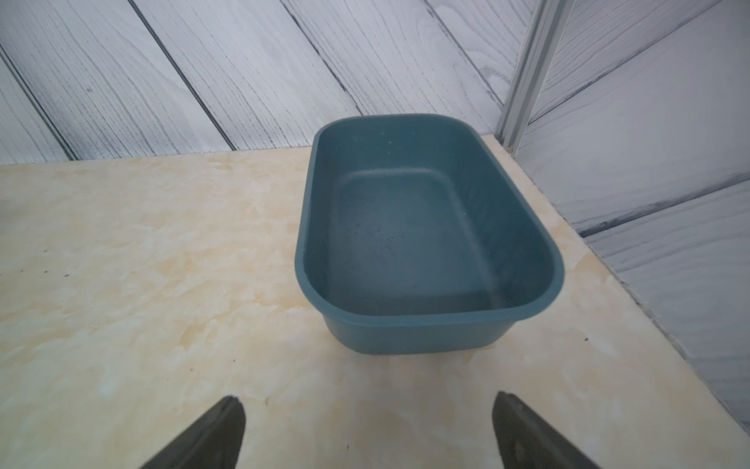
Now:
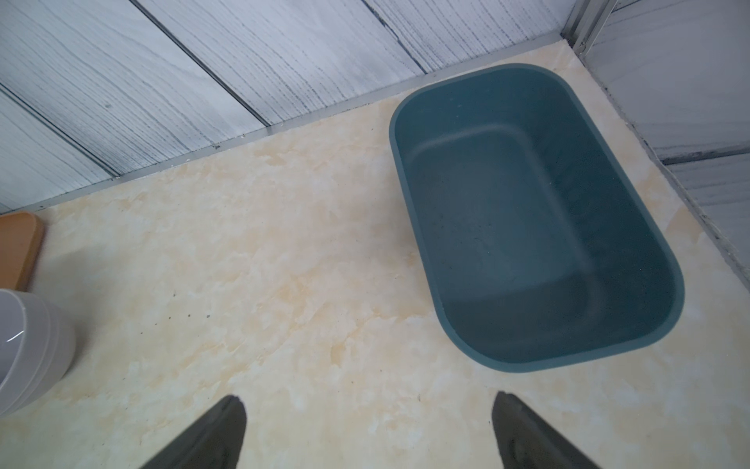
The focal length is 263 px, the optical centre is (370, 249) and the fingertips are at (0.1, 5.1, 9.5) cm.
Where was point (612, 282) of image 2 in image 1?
[512, 293]
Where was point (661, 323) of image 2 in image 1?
[541, 295]
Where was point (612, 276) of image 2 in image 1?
[512, 286]
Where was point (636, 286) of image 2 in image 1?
[529, 285]
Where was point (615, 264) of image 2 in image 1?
[514, 271]
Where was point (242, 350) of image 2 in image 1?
[79, 315]
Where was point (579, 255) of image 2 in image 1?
[485, 273]
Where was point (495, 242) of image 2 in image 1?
[404, 252]
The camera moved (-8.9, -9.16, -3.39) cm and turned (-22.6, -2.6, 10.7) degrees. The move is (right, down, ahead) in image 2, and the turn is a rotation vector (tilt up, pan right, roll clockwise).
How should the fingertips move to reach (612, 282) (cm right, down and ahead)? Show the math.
Same point in image 1: (512, 293)
Lens distortion: small
Corrected for the turn = (512, 293) rotated by (22.6, 2.6, -10.7) degrees = (529, 158)
Parallax in y = 158 − 282 = -124 px
Pixels from centre = 158 − 249 = -91 px
Depth = (focal length × move down − pixels from centre × move ahead) / parallax = (263 × (-9.16) − (-91) × (-3.39)) / (-124) = (-2409.08 − 308.49) / (-124) = -2717.57 / (-124) = 21.9 cm
Right of the camera ≈ 20.3 cm
Down from the camera ≈ 2.5 cm
From the fingertips = (right, down, depth) − fingertips = (20.3, 2.5, 21.9) − (0.1, 5.1, 9.5) = (20.2, -2.6, 12.4) cm
Is that point where the fingertips would close? no
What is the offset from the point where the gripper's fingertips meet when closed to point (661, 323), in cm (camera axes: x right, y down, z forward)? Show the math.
Same point in image 1: (541, 295)
Lens distortion: small
Corrected for the turn = (541, 295) rotated by (22.6, 2.6, -10.7) degrees = (561, 154)
Parallax in y = 154 − 323 = -169 px
Pixels from centre = 154 − 249 = -95 px
Depth = (focal length × move down − pixels from centre × move ahead) / parallax = (263 × (-9.16) − (-95) × (-3.39)) / (-169) = (-2409.08 − 322.05) / (-169) = -2731.13 / (-169) = 16.2 cm
Right of the camera ≈ 18.0 cm
Down from the camera ≈ 4.2 cm
From the fingertips = (right, down, depth) − fingertips = (18.0, 4.2, 16.2) − (0.1, 5.1, 9.5) = (17.9, -0.9, 6.7) cm
Is that point where the fingertips would close? no
